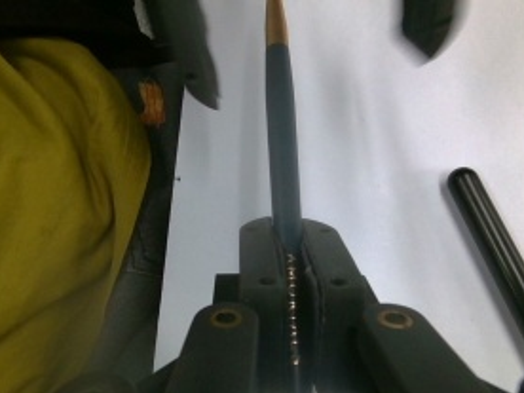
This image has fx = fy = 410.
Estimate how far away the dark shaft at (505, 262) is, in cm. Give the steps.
Physical size ≈ 1.1 cm
Edge pixels: (490, 271), (518, 255)
Size in pixels = √((518 − 490)² + (271 − 255)²) = 32 px
Depth = focal length × physical size ÷ size in pixels = 410 × 1.1 ÷ 32 = 14.1 cm
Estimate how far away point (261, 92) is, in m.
0.20
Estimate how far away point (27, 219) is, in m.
0.25
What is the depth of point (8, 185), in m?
0.25
